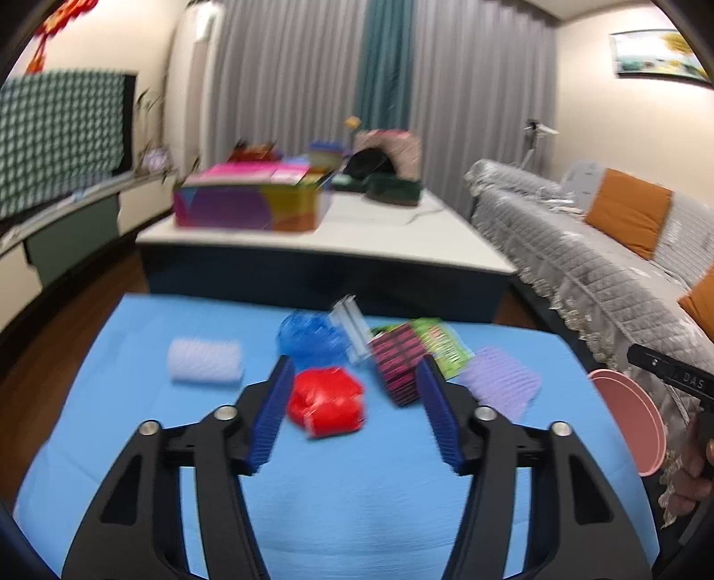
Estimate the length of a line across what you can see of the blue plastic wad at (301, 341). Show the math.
Actual size ≈ 7.9 cm
Opposite edges: (277, 345), (346, 336)
Apparent size = √((346 − 277)² + (345 − 336)²) = 70 px
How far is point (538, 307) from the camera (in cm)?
92.3
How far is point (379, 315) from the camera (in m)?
0.383
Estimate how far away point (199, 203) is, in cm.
34.4
